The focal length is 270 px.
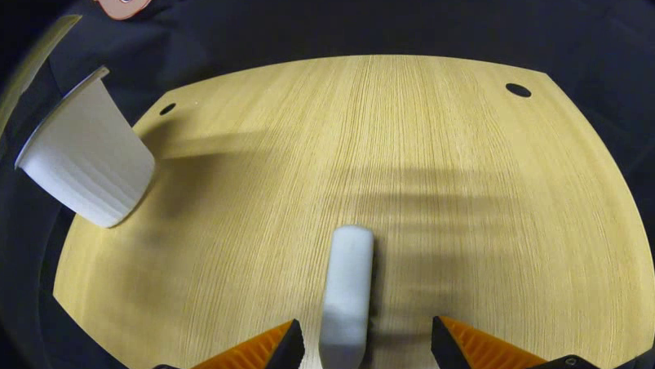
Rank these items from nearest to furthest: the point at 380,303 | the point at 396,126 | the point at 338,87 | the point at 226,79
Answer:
the point at 380,303, the point at 396,126, the point at 338,87, the point at 226,79

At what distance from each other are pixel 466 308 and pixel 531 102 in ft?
1.366

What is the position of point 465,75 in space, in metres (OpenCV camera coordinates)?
(0.255, -0.249, 0.415)

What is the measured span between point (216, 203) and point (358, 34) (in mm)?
453

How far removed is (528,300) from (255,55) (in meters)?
0.689

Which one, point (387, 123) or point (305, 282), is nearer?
point (305, 282)

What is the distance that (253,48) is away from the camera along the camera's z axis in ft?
1.648

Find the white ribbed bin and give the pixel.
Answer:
[88, 156]

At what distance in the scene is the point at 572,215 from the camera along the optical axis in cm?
20.3

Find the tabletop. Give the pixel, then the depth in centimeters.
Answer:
[487,197], 24.6 centimeters

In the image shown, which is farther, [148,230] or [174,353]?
[148,230]

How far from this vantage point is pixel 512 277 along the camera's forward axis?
18.4 centimetres

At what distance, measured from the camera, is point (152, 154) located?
1.420 feet

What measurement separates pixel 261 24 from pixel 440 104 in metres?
0.400

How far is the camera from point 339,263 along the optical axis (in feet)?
0.632

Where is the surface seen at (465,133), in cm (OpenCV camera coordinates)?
(18.3, -8.3, 31.4)

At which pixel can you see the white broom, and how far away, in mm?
(347, 295), 174 mm

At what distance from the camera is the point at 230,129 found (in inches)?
16.25

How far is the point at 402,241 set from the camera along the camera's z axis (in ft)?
0.772

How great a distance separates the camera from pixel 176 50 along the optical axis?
1.541 feet
